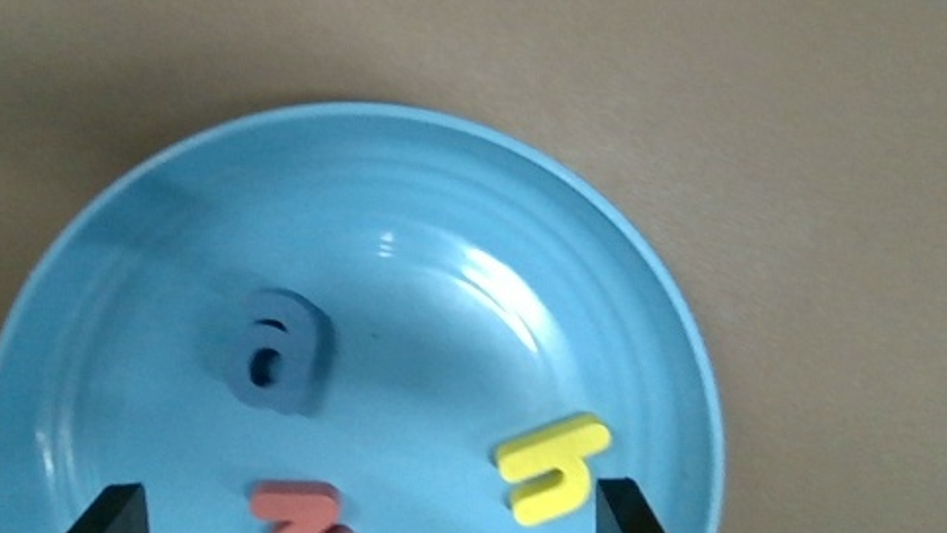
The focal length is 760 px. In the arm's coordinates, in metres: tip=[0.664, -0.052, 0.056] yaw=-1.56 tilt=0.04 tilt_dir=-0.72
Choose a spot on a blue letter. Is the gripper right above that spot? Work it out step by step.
Blue letter: pixel (269, 349)
Spot straight below the gripper: (380, 406)
Offset right in the picture ~ -0.030 m
Offset up in the picture ~ 0.018 m
Picture right, in the arm's axes = (cos(yaw), sin(yaw)) = (cos(-1.56), sin(-1.56)) = (0.011, -1.000)
Picture up, in the arm's axes = (-sin(yaw), cos(yaw)) = (1.000, 0.011)
Move = offset right * picture right + offset up * picture up = -0.030 * (0.011, -1.000) + 0.018 * (1.000, 0.011) = (0.018, 0.030) m
Goal = tip + move = (0.664, -0.052) + (0.018, 0.030) = (0.682, -0.022) m
Distance to move = sqrt(0.018**2 + 0.030**2) = 0.035 m
Lined up (within 0.02 m)? 0.035 >= 0.02, so no
